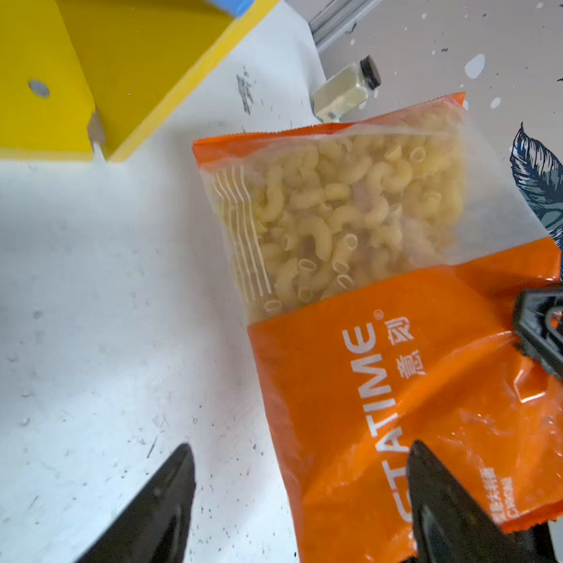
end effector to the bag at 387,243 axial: 10.4cm
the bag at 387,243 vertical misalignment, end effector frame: up by 2.3cm
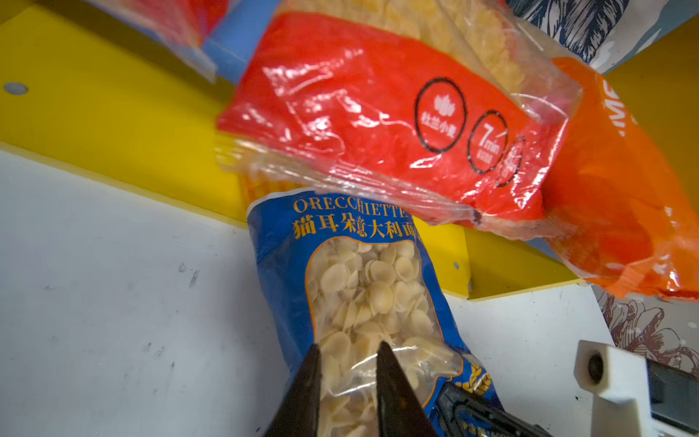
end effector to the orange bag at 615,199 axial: 4.8cm
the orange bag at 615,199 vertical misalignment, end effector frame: up by 3.9cm
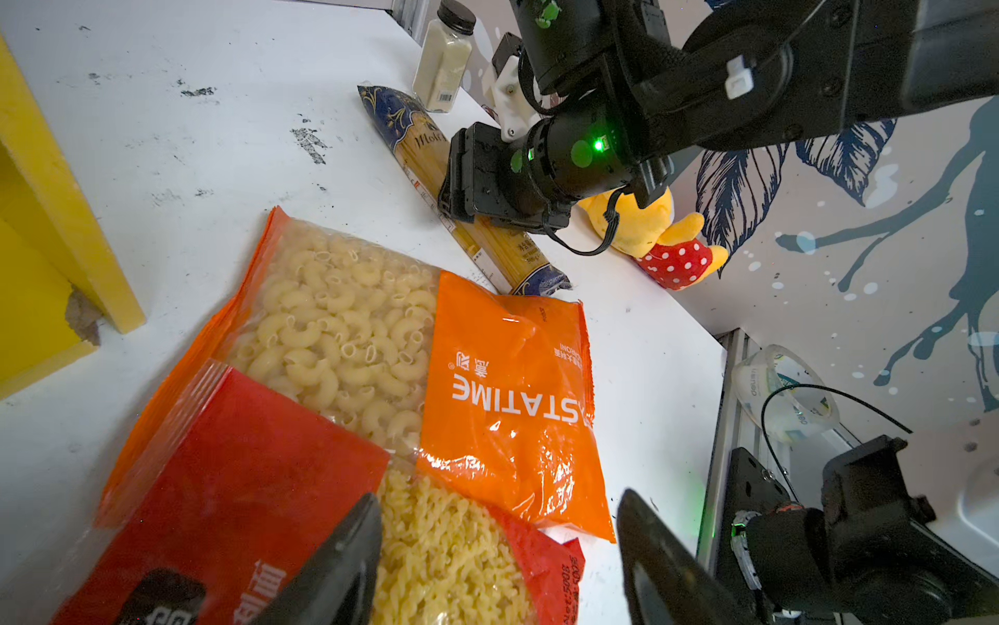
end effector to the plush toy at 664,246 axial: 37.1cm
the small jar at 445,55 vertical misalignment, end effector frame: up by 14.6cm
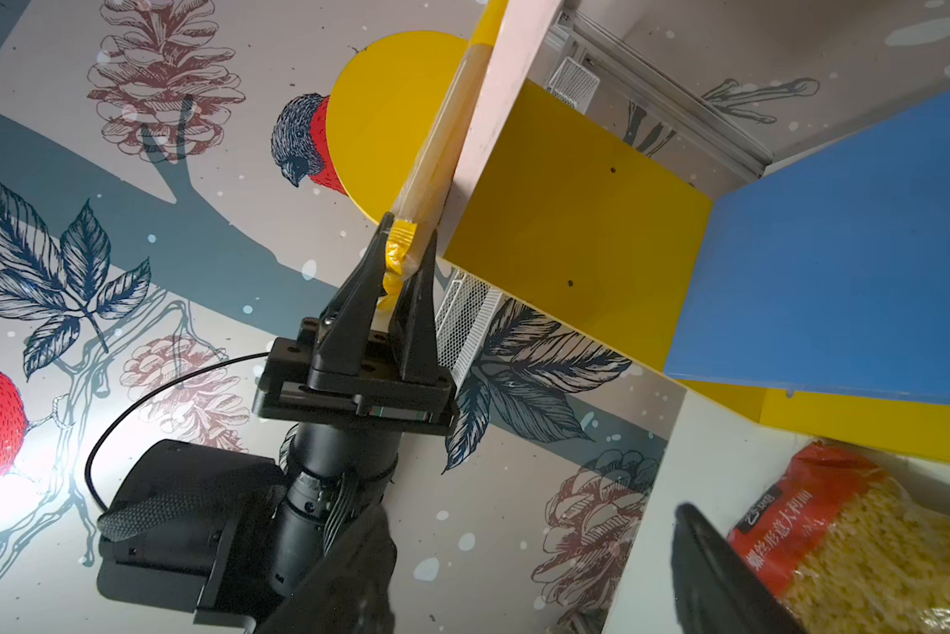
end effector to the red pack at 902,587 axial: 9.6cm
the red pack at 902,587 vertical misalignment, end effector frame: down by 18.8cm
